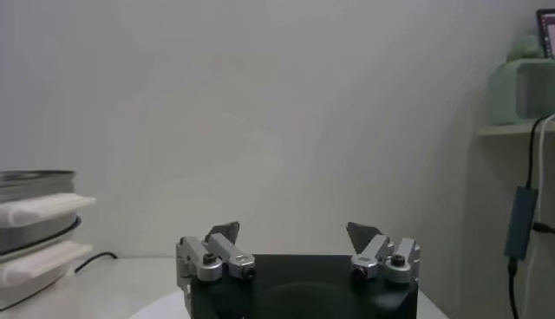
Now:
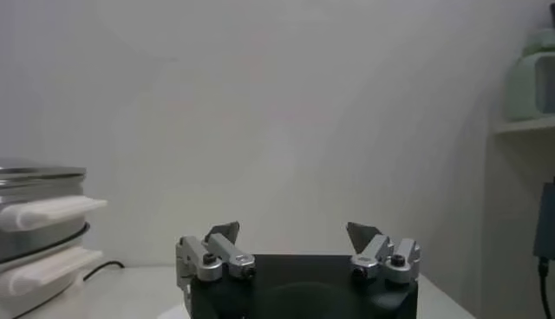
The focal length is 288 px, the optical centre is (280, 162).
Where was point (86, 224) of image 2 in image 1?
[77, 219]
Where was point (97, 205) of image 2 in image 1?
[87, 202]
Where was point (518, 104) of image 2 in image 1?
[499, 109]
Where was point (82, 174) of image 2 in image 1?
[74, 172]
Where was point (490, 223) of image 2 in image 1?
[470, 222]
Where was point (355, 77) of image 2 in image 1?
[344, 78]
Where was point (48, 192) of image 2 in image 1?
[39, 190]
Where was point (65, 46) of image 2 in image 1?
[59, 41]
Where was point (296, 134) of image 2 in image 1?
[285, 133]
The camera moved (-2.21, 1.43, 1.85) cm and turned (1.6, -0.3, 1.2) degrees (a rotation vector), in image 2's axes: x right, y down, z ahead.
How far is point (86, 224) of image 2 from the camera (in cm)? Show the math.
Match in image 1: (77, 219)
Lens distortion: small
Without the rotation = (77, 219) rotated by (-1.6, 0.3, -1.2) degrees = (79, 231)
Disparity in x = 79 - 86 = -7 px, too small to triangulate
Depth: about 38.7 cm
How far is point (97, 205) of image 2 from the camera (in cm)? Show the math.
Match in image 1: (87, 202)
Lens distortion: small
Without the rotation = (87, 202) rotated by (-1.6, 0.3, -1.2) degrees = (89, 214)
Disparity in y = 214 - 205 = 9 px, too small to triangulate
Depth: about 32.6 cm
